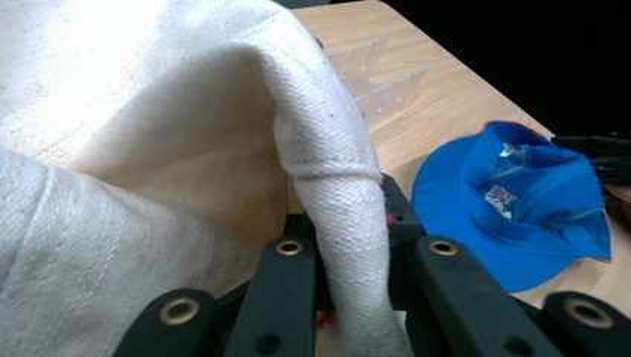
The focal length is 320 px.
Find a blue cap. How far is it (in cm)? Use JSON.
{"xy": [506, 194], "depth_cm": 33.2}
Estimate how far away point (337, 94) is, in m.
0.08
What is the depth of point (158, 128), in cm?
10.9
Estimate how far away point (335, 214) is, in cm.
7.3
